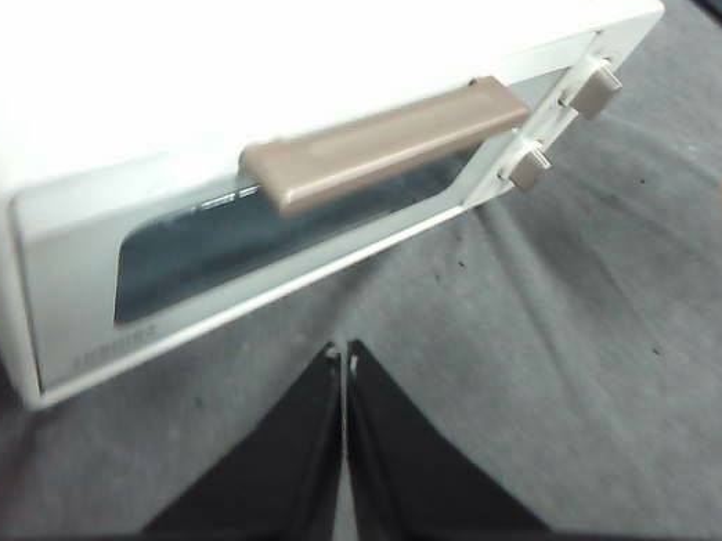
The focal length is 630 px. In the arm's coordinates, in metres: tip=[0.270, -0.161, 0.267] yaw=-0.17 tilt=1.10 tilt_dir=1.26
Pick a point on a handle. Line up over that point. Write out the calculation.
Handle: at (385, 144)
Where the gripper would land: below the picture
Gap right in the picture ≈ 0.028 m
Gap up in the picture ≈ 0.110 m
Picture right, in the arm's axes = (cos(yaw), sin(yaw)) = (cos(-0.17), sin(-0.17)) = (0.986, -0.169)
Picture up, in the arm's axes = (-sin(yaw), cos(yaw)) = (0.169, 0.986)
Move = gap right * picture right + gap up * picture up = 0.028 * (0.986, -0.169) + 0.110 * (0.169, 0.986) = (0.046, 0.104) m
Goal = tip + move = (0.270, -0.161) + (0.046, 0.104) = (0.316, -0.057) m
Length of the move = sqrt(0.046^2 + 0.104^2) = 0.114 m
Lined up already (within 0.02 m)? 0.114 >= 0.02, so no
